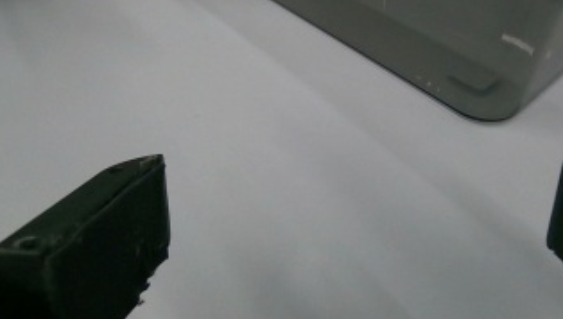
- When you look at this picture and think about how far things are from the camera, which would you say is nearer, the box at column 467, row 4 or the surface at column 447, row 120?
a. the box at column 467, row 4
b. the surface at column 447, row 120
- b
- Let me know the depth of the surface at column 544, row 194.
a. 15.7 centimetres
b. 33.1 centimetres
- a
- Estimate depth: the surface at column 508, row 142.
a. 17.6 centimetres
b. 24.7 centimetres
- a
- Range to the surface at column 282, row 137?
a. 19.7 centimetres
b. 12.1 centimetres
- a
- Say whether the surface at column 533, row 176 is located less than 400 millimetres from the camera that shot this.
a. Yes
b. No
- a
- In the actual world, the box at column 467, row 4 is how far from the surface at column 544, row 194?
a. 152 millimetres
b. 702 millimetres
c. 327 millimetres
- a
